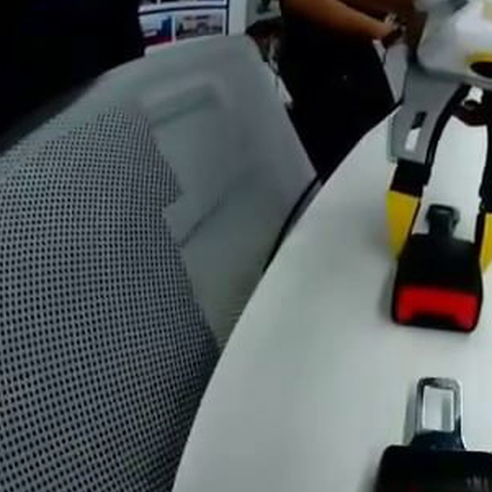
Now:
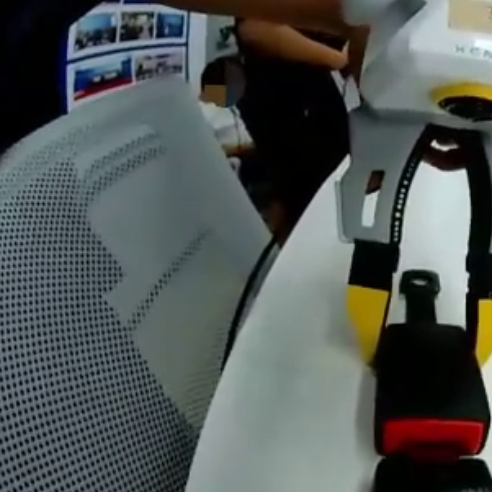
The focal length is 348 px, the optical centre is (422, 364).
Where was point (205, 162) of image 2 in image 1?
[265, 108]
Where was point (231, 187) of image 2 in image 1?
[285, 130]
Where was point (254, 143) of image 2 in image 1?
[293, 100]
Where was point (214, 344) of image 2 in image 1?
[262, 251]
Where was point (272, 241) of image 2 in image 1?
[316, 178]
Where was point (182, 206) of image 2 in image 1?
[243, 140]
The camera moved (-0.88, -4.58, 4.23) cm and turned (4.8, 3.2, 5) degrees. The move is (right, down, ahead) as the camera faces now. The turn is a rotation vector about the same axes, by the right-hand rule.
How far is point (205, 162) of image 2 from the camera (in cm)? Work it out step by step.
Match in image 1: (265, 108)
Lens distortion: too large to triangulate
Depth ≈ 20.3 cm
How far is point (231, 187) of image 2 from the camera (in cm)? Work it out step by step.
Match in image 1: (285, 130)
Lens distortion: too large to triangulate
Depth ≈ 23.2 cm
